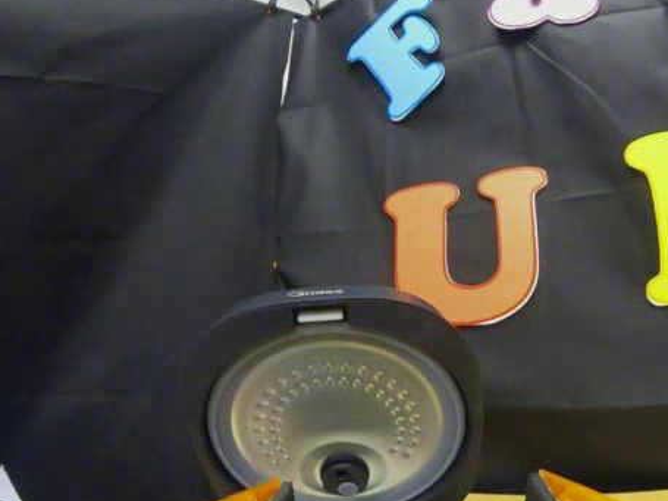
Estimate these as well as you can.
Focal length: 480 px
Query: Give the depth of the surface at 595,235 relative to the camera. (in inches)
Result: 24.7 inches
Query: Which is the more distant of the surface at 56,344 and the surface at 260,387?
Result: the surface at 56,344
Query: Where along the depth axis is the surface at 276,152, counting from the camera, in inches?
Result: 42.7 inches
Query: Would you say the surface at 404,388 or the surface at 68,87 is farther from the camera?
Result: the surface at 68,87
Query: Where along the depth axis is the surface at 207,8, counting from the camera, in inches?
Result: 39.1 inches
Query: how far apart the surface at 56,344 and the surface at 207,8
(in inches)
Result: 36.1 inches
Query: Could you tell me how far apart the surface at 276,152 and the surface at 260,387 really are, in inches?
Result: 34.0 inches
